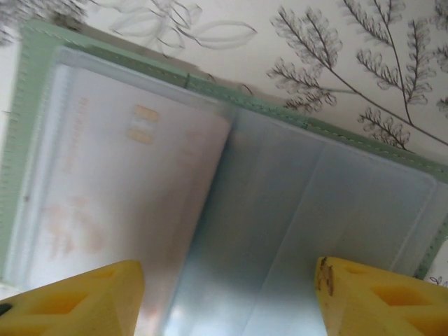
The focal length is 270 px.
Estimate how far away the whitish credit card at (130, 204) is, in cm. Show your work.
Real size ≈ 6.3 cm
Edge pixels: (35, 171), (195, 227)
Apparent size = √((195 − 35)² + (227 − 171)²) = 170 px
Distance from the camera = focal length × real size ÷ apparent size = 270 × 6.3 ÷ 170 = 10.0 cm
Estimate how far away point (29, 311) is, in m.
0.062
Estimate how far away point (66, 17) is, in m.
0.097
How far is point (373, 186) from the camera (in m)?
0.092
